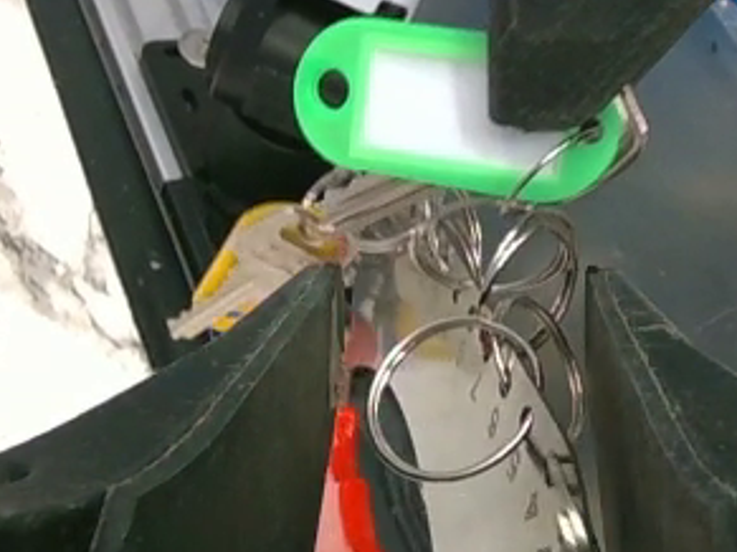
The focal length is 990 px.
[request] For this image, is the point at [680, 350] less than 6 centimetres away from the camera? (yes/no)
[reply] No.
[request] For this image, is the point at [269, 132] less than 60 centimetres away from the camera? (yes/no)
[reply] Yes.
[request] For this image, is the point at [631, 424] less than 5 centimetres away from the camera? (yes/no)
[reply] No.
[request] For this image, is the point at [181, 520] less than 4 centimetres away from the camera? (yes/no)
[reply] No.
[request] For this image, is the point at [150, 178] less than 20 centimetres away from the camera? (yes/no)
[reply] No.
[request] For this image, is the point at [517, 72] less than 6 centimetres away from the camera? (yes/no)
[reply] No.
